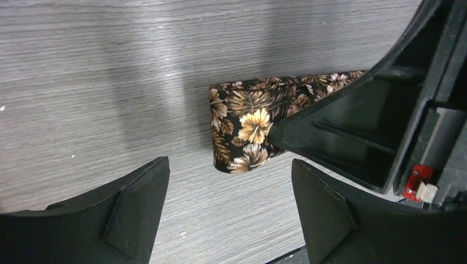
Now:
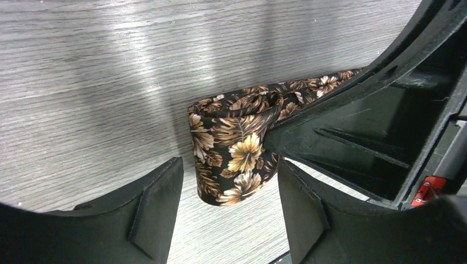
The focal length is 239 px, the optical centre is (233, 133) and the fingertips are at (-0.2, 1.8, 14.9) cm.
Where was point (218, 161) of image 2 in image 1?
[230, 129]
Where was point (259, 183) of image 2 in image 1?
[265, 158]
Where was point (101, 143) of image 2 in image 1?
[136, 113]
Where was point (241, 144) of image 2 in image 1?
[251, 116]
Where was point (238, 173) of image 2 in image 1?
[247, 143]
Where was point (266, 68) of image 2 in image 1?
[278, 62]
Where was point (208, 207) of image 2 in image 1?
[220, 173]
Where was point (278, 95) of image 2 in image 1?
[291, 84]
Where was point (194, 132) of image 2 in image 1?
[212, 104]
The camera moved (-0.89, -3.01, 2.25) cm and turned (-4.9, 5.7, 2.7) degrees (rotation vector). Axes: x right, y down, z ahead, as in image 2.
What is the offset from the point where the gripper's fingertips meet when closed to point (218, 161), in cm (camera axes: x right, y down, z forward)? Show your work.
In image 1: (230, 129)
Lens distortion: small
With the camera's turn undone = (230, 129) rotated by (4.9, -5.7, -2.7) degrees = (205, 109)
Parallax in y = 109 − 161 = -52 px
Pixels from centre = 109 − 133 = -24 px
Depth = (focal length × move down − pixels from centre × move ahead) / parallax = (239 × (-3.01) − (-24) × 2.25) / (-52) = (-719.39 − (-54)) / (-52) = -665.39 / (-52) = 12.8 cm
Right of the camera = (x − centre x) × depth / focal length = (218 − 233) × 12.8 / 239 = -0.8 cm
Down from the camera = (y − centre y) × depth / focal length = (161 − 133) × 12.8 / 239 = 1.5 cm
From the fingertips = (right, down, depth) − fingertips = (-0.8, 1.5, 12.8) − (-0.2, 1.8, 14.9) = (-0.6, -0.3, -2.1) cm
Between the fingers? no
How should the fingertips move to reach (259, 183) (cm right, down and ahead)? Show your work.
In image 1: (265, 158)
Lens distortion: small
With the camera's turn undone = (265, 158) rotated by (4.9, -5.7, -2.7) degrees = (242, 136)
Parallax in y = 136 − 183 = -47 px
Pixels from centre = 136 − 133 = 3 px
Depth = (focal length × move down − pixels from centre × move ahead) / parallax = (239 × (-3.01) − 3 × 2.25) / (-47) = (-719.39 − 6.75) / (-47) = -726.14 / (-47) = 15.4 cm
Right of the camera = (x − centre x) × depth / focal length = (259 − 233) × 15.4 / 239 = 1.7 cm
Down from the camera = (y − centre y) × depth / focal length = (183 − 133) × 15.4 / 239 = 3.2 cm
From the fingertips = (right, down, depth) − fingertips = (1.7, 3.2, 15.4) − (-0.2, 1.8, 14.9) = (1.9, 1.4, 0.5) cm
Between the fingers? maybe
